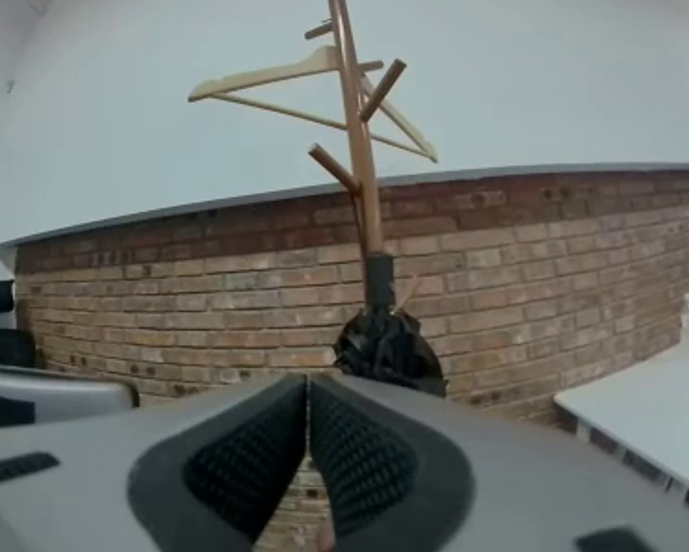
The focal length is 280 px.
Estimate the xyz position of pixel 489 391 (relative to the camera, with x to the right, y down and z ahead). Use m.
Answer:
(0.437, 0.350, 0.801)

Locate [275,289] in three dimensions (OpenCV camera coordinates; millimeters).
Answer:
(-202, 41, 817)

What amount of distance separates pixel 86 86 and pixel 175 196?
2.509ft

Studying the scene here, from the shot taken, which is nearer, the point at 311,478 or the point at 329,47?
the point at 329,47

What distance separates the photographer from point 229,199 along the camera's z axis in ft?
2.282

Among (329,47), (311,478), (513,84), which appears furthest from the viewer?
(311,478)

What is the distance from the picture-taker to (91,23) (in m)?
0.683

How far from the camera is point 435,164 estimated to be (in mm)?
661

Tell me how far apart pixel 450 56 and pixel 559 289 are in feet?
2.533

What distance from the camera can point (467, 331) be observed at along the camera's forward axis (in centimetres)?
80.2

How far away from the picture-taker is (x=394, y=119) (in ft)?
1.510

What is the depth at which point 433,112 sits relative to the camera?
66.2cm

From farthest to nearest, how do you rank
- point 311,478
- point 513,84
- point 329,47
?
point 311,478 → point 513,84 → point 329,47

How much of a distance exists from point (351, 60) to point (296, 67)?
9.1cm

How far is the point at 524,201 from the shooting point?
0.795 meters

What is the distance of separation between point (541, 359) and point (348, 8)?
49.40 inches

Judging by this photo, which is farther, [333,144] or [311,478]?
[311,478]

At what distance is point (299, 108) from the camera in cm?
66.9

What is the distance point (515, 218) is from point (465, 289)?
27.0 centimetres

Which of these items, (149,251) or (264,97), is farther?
(149,251)

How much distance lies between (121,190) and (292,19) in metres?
0.781

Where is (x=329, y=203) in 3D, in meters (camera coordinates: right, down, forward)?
(-0.041, -0.214, 0.810)

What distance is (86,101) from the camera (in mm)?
686
